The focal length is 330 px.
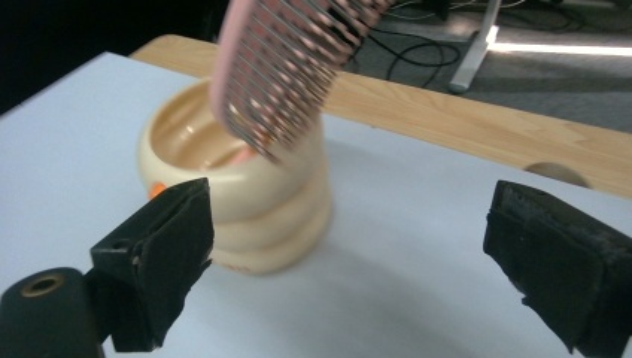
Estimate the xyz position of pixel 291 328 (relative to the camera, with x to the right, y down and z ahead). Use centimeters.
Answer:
(-1.4, 9.0, 19.3)

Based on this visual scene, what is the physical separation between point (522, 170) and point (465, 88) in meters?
1.152

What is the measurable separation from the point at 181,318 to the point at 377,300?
0.124 metres

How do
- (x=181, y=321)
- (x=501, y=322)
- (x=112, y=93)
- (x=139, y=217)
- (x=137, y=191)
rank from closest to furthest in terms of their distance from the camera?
(x=139, y=217)
(x=501, y=322)
(x=181, y=321)
(x=137, y=191)
(x=112, y=93)

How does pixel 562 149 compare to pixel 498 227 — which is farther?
pixel 562 149

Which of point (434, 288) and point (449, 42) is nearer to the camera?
point (434, 288)

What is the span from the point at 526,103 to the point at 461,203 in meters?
1.219

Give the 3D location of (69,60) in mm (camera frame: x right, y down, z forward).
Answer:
(-738, -355, 965)

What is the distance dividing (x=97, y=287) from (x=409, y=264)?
18.4 cm

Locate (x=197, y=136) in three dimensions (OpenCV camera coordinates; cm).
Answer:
(-7.4, -2.6, 20.4)

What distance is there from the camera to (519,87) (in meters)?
1.260

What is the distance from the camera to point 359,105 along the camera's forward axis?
346mm

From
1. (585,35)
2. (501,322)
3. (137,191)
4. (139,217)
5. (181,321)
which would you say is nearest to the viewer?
(139,217)

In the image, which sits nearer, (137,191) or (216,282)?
(216,282)

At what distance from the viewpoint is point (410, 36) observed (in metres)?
1.571

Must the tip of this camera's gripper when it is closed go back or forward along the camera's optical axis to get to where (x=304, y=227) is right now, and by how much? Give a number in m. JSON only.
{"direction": "forward", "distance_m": 0.086}

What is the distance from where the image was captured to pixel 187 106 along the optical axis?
0.630 ft

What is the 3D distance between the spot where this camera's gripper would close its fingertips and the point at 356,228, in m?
0.124

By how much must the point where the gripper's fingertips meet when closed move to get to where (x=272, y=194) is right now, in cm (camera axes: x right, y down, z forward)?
(-2.9, 0.1, 4.1)

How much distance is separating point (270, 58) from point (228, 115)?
0.030 meters

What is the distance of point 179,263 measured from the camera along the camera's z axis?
0.074 metres

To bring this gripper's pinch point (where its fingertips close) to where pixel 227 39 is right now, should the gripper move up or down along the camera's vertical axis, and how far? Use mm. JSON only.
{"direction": "up", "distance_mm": 51}

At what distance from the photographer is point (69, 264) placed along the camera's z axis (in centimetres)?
23.8

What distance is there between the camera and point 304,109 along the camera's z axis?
0.135 meters

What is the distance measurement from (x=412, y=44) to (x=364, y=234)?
1535mm

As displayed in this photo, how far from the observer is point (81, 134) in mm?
337

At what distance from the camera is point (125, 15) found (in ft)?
3.463
